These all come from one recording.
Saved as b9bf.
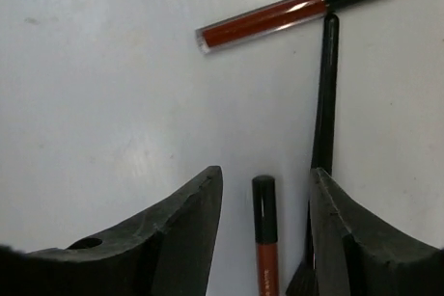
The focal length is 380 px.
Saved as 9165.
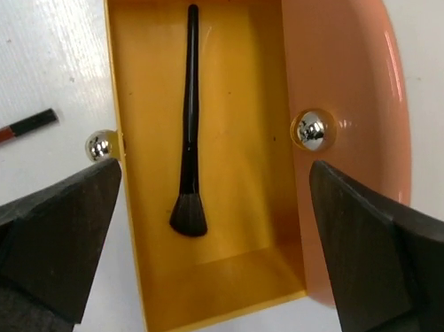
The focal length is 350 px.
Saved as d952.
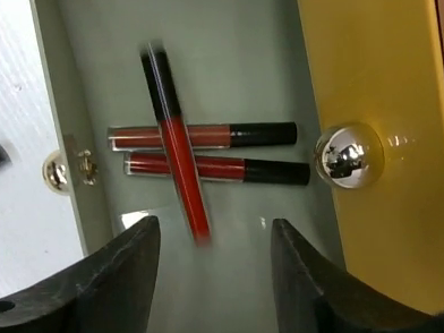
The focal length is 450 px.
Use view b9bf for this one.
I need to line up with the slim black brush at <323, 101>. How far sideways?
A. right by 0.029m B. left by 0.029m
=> A
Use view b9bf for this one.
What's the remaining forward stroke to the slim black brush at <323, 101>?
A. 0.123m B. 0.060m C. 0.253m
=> B
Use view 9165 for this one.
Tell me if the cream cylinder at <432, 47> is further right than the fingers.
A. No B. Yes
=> B
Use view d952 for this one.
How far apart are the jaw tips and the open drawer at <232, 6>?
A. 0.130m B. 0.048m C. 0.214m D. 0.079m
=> A
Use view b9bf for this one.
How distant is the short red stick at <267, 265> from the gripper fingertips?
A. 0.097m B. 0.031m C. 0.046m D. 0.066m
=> A
